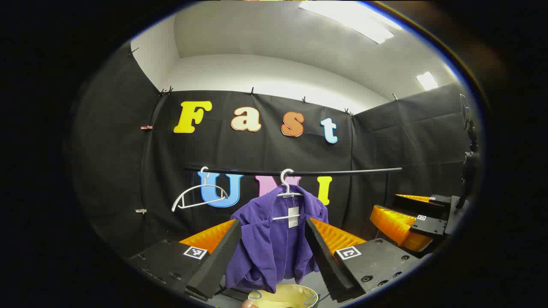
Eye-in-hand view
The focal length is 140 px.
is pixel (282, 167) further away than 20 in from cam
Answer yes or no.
yes
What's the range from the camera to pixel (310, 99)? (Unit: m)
approximately 1.409 m
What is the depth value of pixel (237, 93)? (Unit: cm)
approximately 110.5 cm
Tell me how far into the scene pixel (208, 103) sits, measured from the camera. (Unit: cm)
approximately 99.2 cm
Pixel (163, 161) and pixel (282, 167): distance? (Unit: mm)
approximately 929 mm
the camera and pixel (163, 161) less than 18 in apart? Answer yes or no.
no
